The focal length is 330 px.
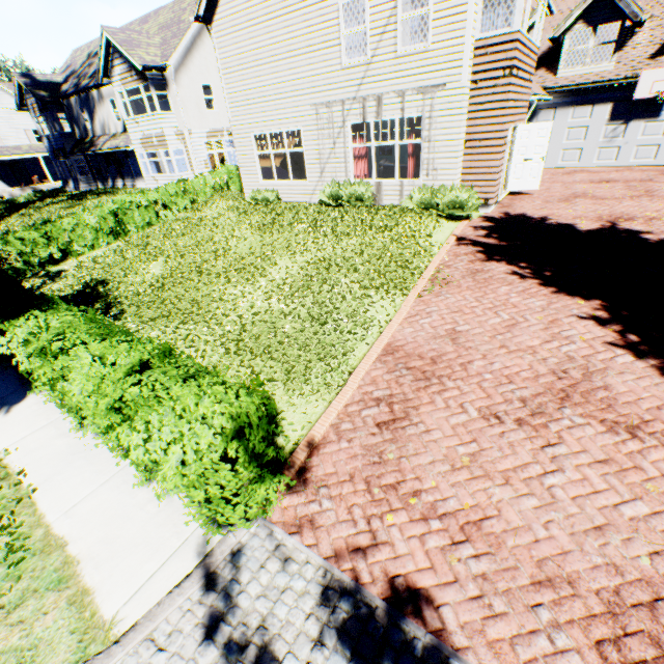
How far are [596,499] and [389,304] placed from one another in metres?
4.90

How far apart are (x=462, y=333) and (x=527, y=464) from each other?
9.09 ft

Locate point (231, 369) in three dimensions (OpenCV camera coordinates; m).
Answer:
(-1.98, 0.75, 6.58)

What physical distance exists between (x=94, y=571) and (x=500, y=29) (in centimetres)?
1458

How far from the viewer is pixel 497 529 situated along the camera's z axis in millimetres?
3723

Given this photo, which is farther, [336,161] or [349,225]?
[336,161]

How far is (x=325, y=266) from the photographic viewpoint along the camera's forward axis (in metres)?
9.76

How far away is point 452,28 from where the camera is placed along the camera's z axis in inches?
365

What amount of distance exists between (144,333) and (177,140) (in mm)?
19404

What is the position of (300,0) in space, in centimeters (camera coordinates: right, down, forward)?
(-105, -1104, 1105)

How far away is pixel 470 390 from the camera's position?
17.5 feet

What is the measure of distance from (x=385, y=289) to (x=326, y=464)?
4.67 m

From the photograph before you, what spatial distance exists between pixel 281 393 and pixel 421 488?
2.86 m

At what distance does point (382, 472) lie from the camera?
4.46 metres

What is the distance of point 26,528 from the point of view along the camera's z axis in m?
4.24

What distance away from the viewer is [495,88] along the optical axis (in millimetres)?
9781

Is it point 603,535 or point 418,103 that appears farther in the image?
point 418,103

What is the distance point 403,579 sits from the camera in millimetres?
3492

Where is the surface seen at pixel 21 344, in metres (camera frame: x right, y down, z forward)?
(-4.93, 0.21, 5.27)

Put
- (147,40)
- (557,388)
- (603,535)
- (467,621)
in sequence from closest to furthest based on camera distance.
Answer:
(467,621), (603,535), (557,388), (147,40)

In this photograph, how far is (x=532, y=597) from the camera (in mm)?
3221

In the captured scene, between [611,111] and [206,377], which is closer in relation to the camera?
[206,377]

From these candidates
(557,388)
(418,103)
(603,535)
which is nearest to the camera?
(603,535)
